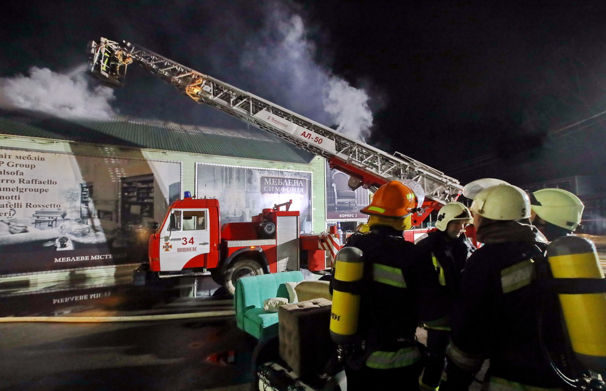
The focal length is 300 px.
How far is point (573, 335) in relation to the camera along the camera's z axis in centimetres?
123

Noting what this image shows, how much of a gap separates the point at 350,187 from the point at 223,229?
3.68 m

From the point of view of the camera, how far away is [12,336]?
191 inches

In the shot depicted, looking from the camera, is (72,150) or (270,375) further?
(72,150)

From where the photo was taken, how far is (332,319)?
1710mm

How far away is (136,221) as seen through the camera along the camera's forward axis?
11.0 meters

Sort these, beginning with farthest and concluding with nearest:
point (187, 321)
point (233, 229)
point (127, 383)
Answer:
1. point (233, 229)
2. point (187, 321)
3. point (127, 383)

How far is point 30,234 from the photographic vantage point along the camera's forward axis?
30.6 feet

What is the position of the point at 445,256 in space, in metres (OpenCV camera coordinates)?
(1.23, 0.52, 2.55)

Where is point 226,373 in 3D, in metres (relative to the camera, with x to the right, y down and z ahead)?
(-0.93, 2.17, 3.62)

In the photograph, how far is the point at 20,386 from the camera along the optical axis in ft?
11.2

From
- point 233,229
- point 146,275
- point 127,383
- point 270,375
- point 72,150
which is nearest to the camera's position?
point 270,375

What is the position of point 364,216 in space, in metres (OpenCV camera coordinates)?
(3.47, 1.19, 16.72)

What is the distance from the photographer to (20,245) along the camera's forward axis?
9.20 m

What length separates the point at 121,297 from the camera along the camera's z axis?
24.8 feet

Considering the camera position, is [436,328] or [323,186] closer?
[436,328]

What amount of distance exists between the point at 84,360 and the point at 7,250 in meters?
7.96

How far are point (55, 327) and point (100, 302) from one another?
193 cm

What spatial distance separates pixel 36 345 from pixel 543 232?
662 centimetres

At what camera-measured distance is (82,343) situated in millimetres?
4551

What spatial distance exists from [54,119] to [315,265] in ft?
37.1

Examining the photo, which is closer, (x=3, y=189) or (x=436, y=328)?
(x=436, y=328)

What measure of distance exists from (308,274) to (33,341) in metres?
6.68
